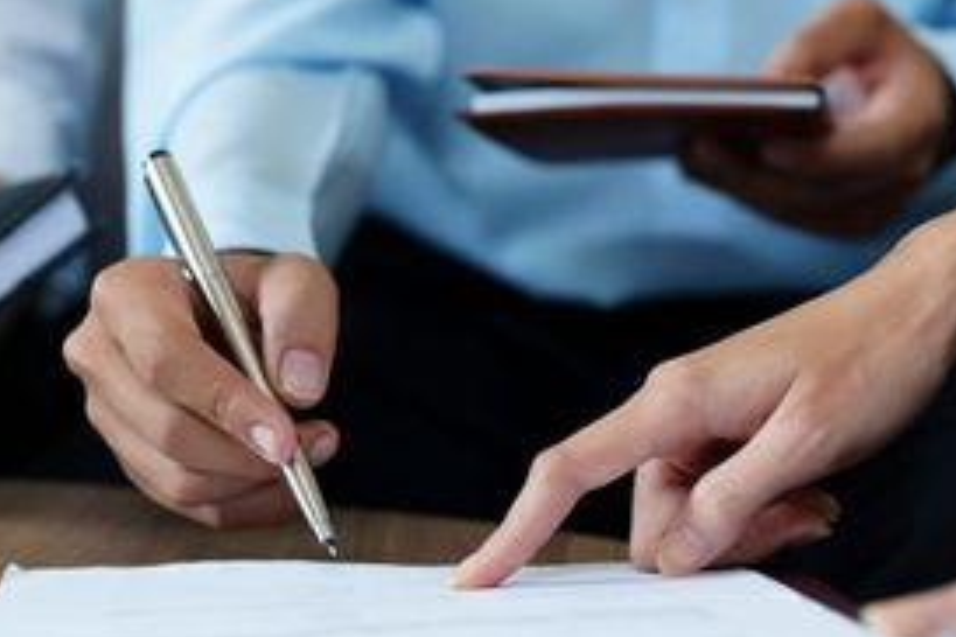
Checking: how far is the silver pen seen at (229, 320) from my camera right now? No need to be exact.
~808 mm
